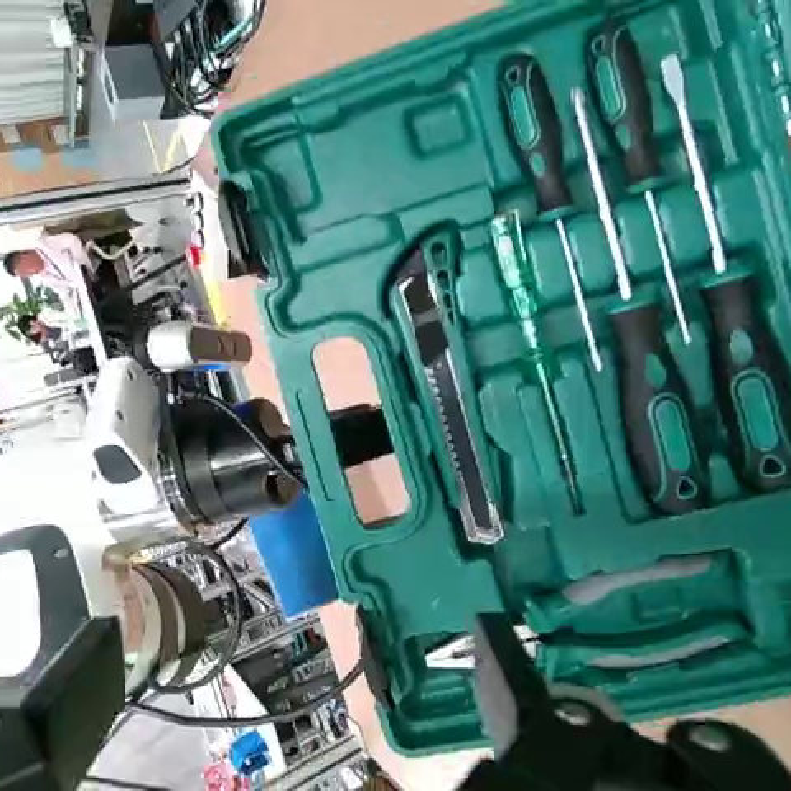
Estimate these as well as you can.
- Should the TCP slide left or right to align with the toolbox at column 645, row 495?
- Right.
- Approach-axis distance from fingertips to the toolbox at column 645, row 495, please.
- ~147 millimeters.
